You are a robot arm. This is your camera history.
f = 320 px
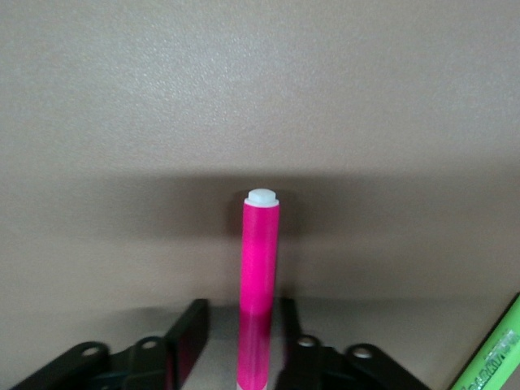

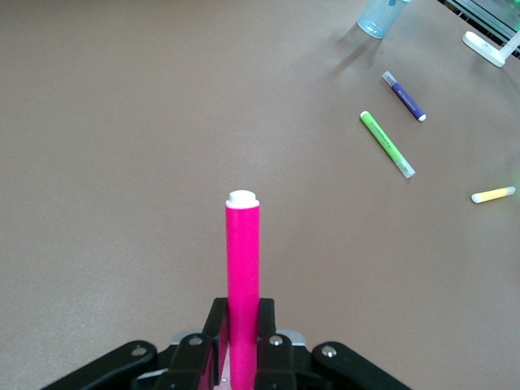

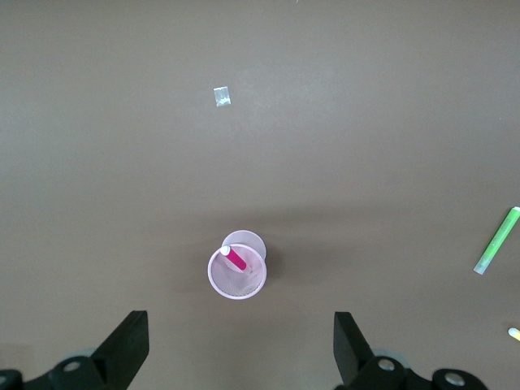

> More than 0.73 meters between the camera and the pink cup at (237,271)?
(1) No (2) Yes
1
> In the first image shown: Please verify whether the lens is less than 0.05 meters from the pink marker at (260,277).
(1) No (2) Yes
1
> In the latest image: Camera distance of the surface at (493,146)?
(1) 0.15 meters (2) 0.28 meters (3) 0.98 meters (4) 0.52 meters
4
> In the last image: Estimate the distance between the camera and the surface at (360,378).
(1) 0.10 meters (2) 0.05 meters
1
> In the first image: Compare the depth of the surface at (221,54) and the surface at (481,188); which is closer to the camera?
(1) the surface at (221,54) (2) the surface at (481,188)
1
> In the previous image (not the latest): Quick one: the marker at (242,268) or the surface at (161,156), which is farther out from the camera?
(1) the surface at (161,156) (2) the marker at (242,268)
1
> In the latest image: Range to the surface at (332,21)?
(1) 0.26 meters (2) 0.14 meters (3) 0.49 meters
3
